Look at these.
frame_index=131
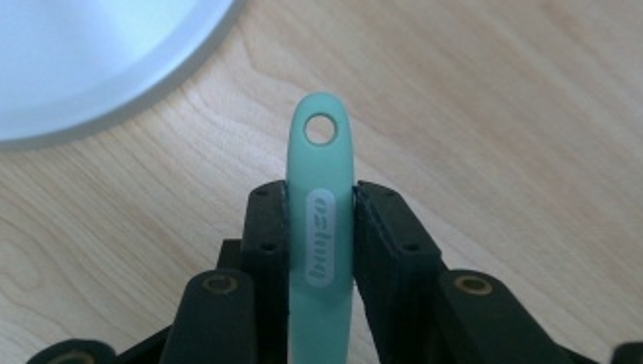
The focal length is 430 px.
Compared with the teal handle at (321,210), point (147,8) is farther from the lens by 61 mm.
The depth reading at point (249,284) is 70 mm.
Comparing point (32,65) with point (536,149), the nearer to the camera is point (32,65).
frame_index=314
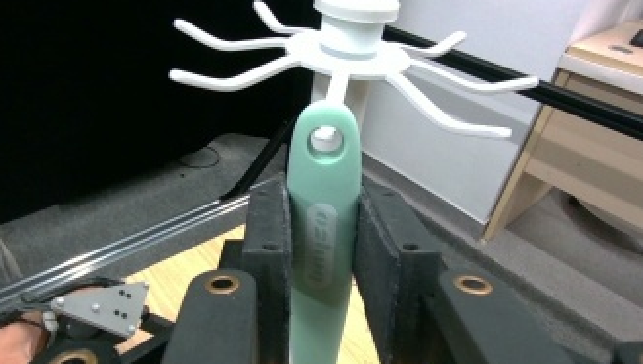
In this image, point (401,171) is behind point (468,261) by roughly 263 mm.
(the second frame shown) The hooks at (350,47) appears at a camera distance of 123 mm.
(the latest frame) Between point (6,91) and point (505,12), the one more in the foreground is point (6,91).
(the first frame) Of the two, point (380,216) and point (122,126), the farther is point (122,126).
